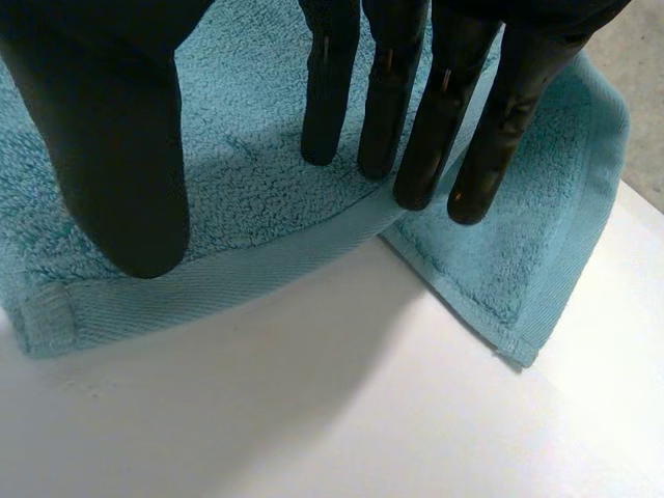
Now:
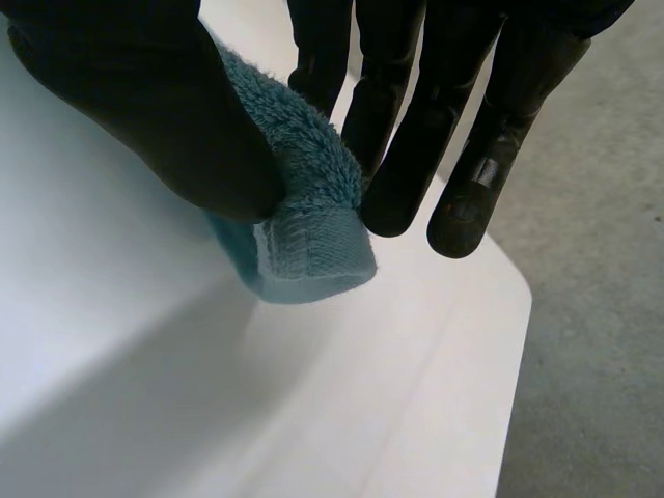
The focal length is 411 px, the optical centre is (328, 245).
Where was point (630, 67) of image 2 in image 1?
out of view
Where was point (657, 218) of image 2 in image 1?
out of view
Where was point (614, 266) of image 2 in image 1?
out of view
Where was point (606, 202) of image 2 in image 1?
out of view
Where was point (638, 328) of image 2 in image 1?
out of view
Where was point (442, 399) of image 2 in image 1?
out of view
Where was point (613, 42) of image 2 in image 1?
out of view
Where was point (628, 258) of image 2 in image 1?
out of view
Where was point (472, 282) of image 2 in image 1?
out of view
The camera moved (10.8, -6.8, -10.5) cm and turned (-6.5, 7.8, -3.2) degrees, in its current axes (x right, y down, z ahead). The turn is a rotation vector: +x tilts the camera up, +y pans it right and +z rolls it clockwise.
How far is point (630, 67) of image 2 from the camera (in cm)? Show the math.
Match in image 1: out of view, so can't triangulate
Depth ≈ 54.0 cm
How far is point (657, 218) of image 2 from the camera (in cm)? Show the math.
Match in image 1: out of view, so can't triangulate
Depth ≈ 59.4 cm
